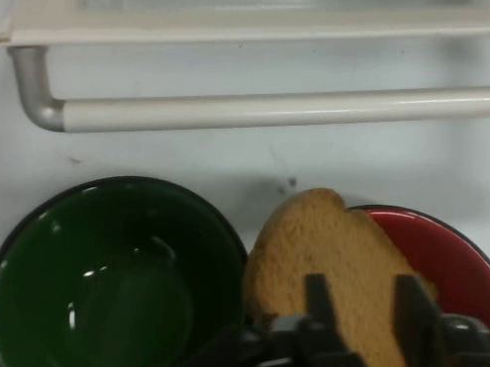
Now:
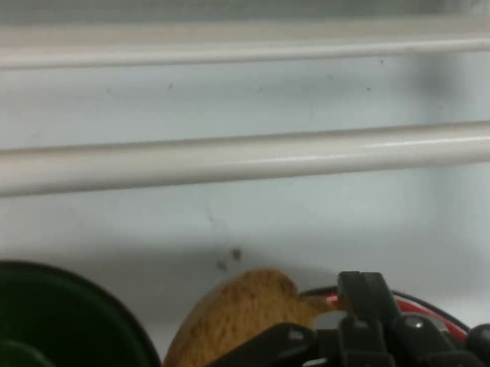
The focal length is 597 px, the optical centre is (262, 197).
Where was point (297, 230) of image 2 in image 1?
[341, 167]
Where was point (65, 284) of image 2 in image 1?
[181, 194]
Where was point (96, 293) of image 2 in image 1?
[202, 201]
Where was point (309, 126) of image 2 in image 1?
[353, 83]
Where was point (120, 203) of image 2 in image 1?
[205, 140]
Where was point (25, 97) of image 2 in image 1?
[130, 54]
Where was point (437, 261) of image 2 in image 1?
[449, 194]
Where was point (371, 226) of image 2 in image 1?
[399, 165]
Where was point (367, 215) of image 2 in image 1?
[397, 156]
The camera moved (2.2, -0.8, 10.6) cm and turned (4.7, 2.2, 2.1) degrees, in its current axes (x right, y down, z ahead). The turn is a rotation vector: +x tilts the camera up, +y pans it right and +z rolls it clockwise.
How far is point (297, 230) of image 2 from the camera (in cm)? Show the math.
Match in image 1: (341, 167)
Lens distortion: small
Corrected for the turn = (341, 167) rotated by (-4.7, -2.2, -2.1) degrees = (317, 214)
Shift in x = 317 - 297 = 20 px
Pixels from centre = 317 - 262 = 55 px
Depth = (focal length * move right - pixels from centre * move ahead) / shift = (597 * 2.2 - 55 * 10.6) / 20 = (1313.4 - 583) / 20 = 730.4 / 20 = 36.5 cm
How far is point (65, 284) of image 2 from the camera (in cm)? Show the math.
Match in image 1: (181, 194)
Lens distortion: small
Corrected for the turn = (181, 194) rotated by (-4.7, -2.2, -2.1) degrees = (158, 247)
Shift in x = 158 - 65 = 93 px
Pixels from centre = 158 - 262 = -104 px
Depth = (focal length * move right - pixels from centre * move ahead) / shift = (597 * 2.2 - (-104) * 10.6) / 93 = (1313.4 - (-1102.4)) / 93 = 2415.8 / 93 = 26.0 cm
